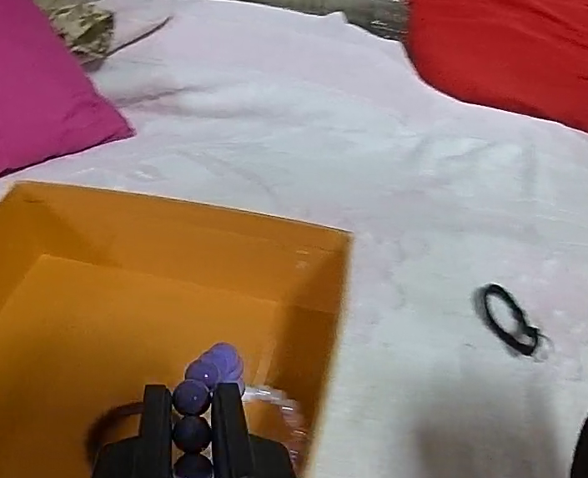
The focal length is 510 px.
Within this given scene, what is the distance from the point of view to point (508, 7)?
0.802 m

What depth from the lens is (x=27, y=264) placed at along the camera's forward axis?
0.298 m

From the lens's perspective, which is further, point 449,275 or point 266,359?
point 449,275

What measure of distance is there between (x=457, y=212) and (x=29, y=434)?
367 millimetres

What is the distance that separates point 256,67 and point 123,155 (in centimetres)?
22.4

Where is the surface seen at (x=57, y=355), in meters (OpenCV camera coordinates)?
(-0.129, 0.065, 0.255)

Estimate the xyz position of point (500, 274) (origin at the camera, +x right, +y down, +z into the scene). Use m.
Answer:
(0.158, 0.025, 0.367)

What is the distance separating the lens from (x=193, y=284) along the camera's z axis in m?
0.308

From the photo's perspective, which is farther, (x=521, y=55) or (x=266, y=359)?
(x=521, y=55)

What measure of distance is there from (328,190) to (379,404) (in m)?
0.217

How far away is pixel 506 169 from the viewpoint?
0.520 m

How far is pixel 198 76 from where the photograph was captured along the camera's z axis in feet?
1.926

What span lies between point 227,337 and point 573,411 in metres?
0.221

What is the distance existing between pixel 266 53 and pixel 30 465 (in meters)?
0.541

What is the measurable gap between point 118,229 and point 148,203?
0.033 m

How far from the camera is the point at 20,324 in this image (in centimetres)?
26.8

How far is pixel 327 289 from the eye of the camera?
0.905 feet

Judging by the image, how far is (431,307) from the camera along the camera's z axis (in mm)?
333

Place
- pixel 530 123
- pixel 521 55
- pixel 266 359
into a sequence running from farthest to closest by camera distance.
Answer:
1. pixel 521 55
2. pixel 530 123
3. pixel 266 359

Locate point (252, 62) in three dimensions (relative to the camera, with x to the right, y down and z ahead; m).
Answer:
(-0.045, -0.217, 0.603)

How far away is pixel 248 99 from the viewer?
58.2 cm

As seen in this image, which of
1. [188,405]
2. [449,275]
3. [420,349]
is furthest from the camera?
[449,275]

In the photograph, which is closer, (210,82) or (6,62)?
(6,62)
